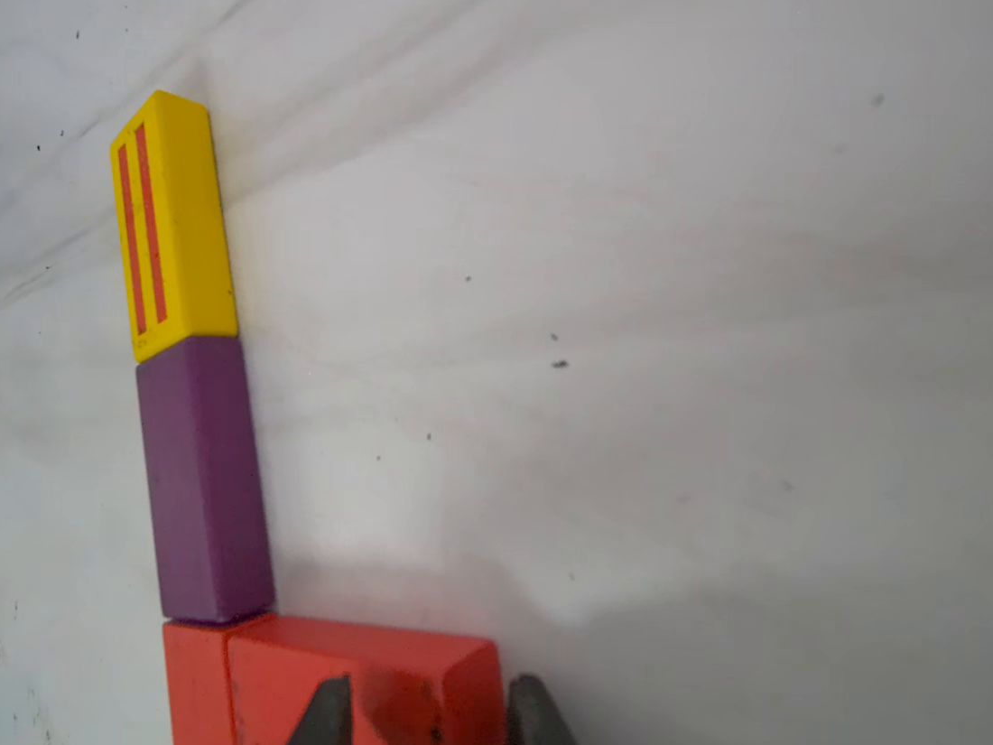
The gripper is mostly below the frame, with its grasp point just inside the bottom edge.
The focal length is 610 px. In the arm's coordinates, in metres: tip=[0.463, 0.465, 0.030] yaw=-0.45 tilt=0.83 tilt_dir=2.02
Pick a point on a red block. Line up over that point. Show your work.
Red block: at (414, 727)
Where the gripper would land: (428, 720)
Offset right in the image ≈ 0.001 m
Offset up in the image ≈ 0.000 m
Image right, in the arm's axes = (cos(yaw), sin(yaw)) = (cos(-0.45), sin(-0.45)) = (0.900, -0.435)
Image up, in the arm's axes = (-sin(yaw), cos(yaw)) = (0.435, 0.900)
Move = offset right × image right + offset up × image up = 0.001 × (0.900, -0.435) + 0.000 × (0.435, 0.900) = (0.001, 0.000) m
New position = tip + move = (0.463, 0.465) + (0.001, 0.000) = (0.464, 0.465) m
Distance to move = √(0.001² + 0.000²) = 0.001 m
Lined up before the move (within 0.02 m)? 0.001 < 0.02, so yes
